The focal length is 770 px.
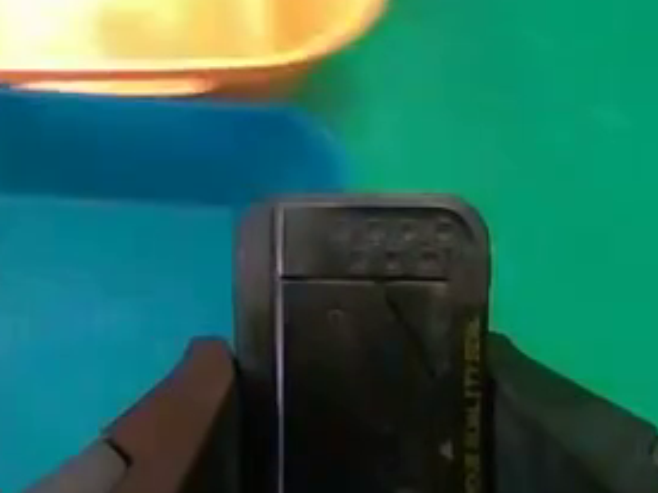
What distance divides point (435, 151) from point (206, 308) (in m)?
0.106

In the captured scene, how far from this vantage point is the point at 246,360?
0.093 m

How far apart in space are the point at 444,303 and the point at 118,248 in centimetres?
18.7

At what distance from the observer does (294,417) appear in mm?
92

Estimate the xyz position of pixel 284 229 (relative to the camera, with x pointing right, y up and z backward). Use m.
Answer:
(-0.005, 0.002, -0.093)

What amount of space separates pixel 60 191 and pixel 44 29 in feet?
0.200

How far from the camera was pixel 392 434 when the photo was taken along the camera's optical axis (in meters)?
0.091

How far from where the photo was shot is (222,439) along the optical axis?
0.081 m

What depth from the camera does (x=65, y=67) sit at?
0.189m

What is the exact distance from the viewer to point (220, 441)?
0.079 m

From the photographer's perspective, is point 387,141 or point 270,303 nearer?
point 270,303

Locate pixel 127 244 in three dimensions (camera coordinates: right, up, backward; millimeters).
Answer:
(-69, 1, -260)

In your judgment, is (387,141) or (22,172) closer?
(22,172)

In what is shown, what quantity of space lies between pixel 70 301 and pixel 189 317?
4.0cm

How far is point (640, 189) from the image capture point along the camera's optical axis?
1.041 ft

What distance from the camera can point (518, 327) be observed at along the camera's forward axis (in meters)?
0.290

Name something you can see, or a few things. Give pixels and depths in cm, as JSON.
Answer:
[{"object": "blue tray", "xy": [5, 322], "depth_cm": 24.3}]

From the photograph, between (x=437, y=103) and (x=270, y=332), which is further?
(x=437, y=103)
